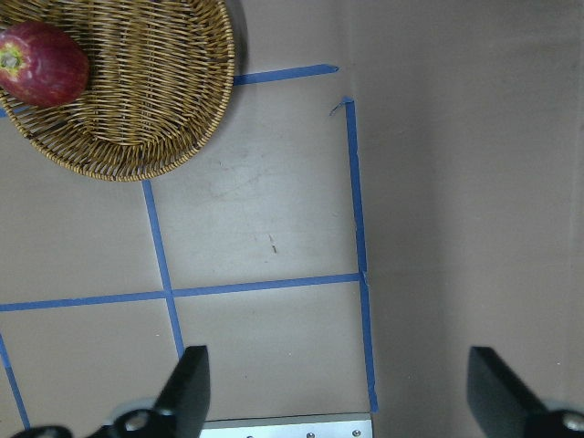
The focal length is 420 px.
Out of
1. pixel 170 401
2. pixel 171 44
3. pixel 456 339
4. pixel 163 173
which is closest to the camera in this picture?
pixel 170 401

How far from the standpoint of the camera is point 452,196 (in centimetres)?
47.1

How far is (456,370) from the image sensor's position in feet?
1.723

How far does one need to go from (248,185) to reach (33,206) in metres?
0.257

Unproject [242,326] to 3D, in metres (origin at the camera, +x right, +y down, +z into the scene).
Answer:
(-0.067, 0.134, 0.523)

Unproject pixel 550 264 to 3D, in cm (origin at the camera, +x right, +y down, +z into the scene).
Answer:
(29.3, 5.3, 48.5)

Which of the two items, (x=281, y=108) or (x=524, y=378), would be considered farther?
(x=524, y=378)

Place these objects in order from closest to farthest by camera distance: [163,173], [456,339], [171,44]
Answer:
[171,44] < [163,173] < [456,339]

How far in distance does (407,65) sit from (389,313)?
28.3 centimetres

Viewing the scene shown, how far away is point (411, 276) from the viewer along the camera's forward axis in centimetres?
49.7

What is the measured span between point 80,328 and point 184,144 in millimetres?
281

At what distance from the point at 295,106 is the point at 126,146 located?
19.1 centimetres

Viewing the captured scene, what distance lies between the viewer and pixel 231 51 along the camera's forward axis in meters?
0.407

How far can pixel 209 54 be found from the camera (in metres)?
0.432

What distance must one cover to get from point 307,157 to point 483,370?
1.170 feet

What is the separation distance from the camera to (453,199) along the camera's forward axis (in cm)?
47.2

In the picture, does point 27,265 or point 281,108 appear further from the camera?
point 27,265

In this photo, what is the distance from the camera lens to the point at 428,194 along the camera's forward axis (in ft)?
1.548

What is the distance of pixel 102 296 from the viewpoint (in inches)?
20.48

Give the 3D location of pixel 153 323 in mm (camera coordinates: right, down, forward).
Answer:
(-178, 132, 527)

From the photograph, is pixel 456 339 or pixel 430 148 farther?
pixel 456 339

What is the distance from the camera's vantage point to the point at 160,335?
1.741 ft

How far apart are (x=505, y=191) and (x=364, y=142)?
0.165 meters
